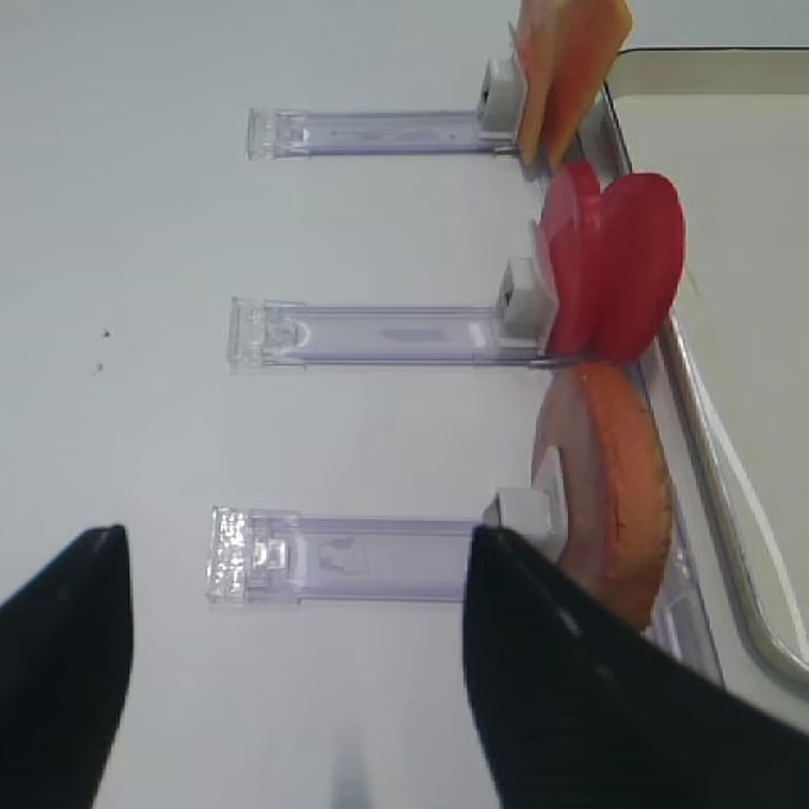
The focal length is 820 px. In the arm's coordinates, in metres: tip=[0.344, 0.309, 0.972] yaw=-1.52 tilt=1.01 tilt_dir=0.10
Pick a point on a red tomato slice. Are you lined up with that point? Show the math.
Red tomato slice: at (644, 214)
Spot straight below the gripper: (335, 800)
Error right in the image ≈ 0.132 m
Error up in the image ≈ 0.194 m
Image right, in the arm's axes = (cos(yaw), sin(yaw)) = (cos(-1.52), sin(-1.52)) = (0.051, -0.999)
Image up, in the arm's axes = (-sin(yaw), cos(yaw)) = (0.999, 0.051)
Move = error right × image right + error up × image up = 0.132 × (0.051, -0.999) + 0.194 × (0.999, 0.051) = (0.201, -0.122) m
Target = tip + move = (0.344, 0.309) + (0.201, -0.122) = (0.545, 0.187) m
Length of the move = √(0.201² + (-0.122)²) = 0.235 m
Lined up (within 0.02 m)? 0.235 ≥ 0.02, so no
